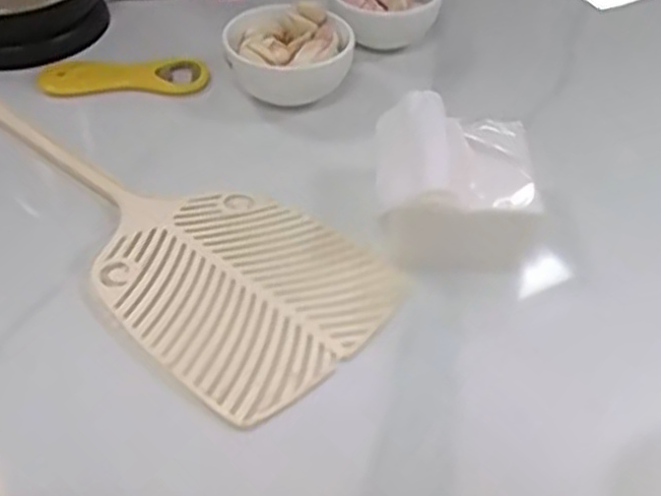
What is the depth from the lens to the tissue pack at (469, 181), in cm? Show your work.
Opposite edges: (430, 90), (430, 270)
Real size parallel to the image plane ≈ 11.3 cm
Apparent size = 270 − 90 = 180 px
Focal length ≈ 780 px
Distance = focal length × real size / apparent size = 780 × 11.3 / 180 = 49.0 cm
